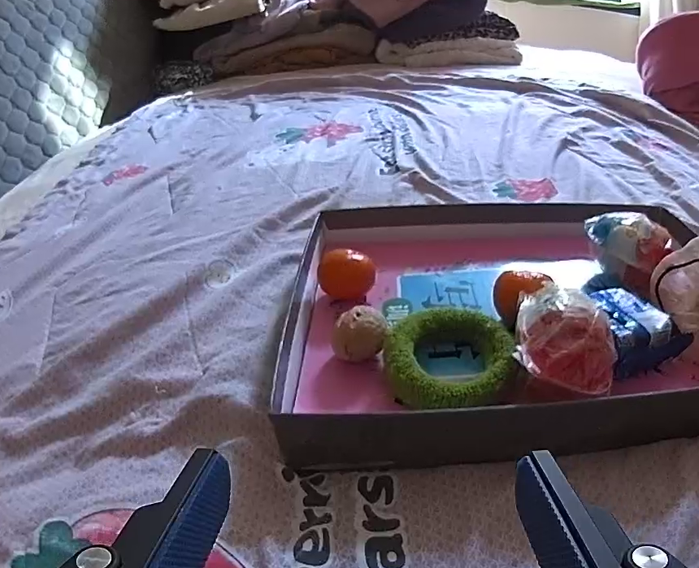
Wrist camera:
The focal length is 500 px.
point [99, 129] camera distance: 96.9 centimetres
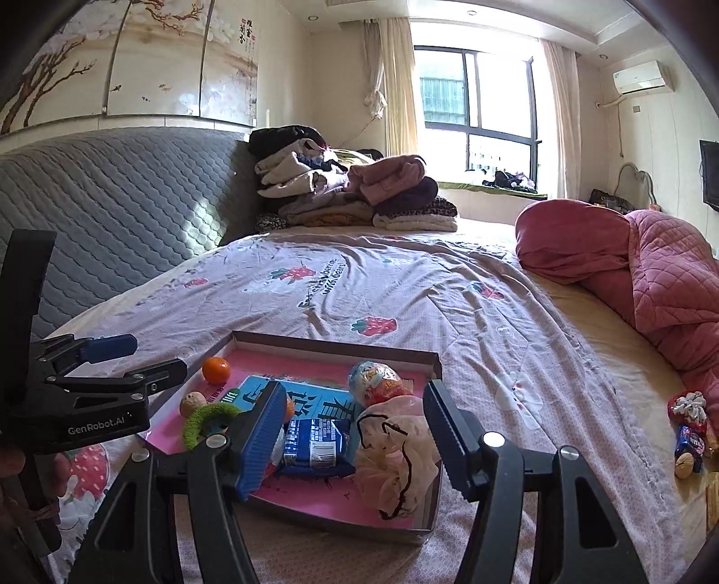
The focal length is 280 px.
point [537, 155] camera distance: 245.4 centimetres
